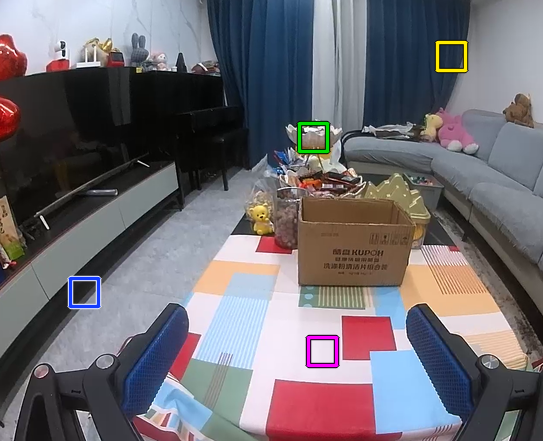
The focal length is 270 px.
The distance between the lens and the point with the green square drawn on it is 32.2 inches.
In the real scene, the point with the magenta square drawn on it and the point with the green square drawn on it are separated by 25.3 inches, point to point.
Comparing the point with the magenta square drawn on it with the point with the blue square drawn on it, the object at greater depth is the point with the blue square drawn on it.
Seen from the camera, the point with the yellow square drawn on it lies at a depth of 82.1 inches.
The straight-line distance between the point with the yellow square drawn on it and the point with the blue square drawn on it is 152.5 inches.
